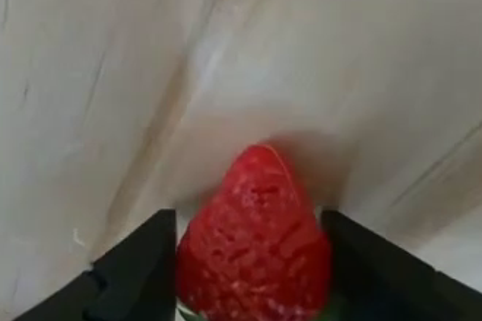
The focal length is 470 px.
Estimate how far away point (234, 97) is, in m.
0.09
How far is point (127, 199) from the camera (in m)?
0.10
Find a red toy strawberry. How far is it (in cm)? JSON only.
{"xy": [251, 253], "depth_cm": 8.7}
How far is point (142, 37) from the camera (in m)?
0.08
